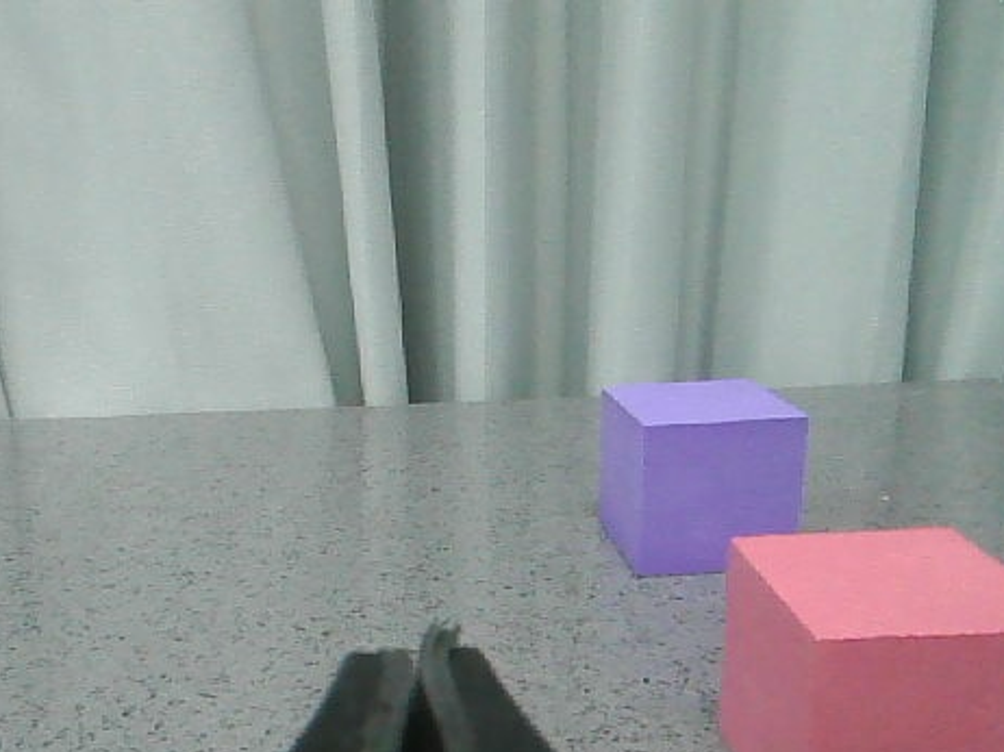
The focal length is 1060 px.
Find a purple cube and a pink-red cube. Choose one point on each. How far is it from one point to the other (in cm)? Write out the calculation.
Purple cube: pixel (705, 455), depth ≈ 38.5 cm
Pink-red cube: pixel (902, 679), depth ≈ 23.1 cm
Difference in the image plane ≈ 5.1 cm
Depth difference = 38.5 − 23.1 = 15.4 cm
Distance = √(difference in the image plane² + depth difference²) = √(5.1² + 15.4²) = 16.2 cm
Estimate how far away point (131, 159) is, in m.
0.593
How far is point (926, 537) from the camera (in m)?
0.277
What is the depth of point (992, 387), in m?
0.637
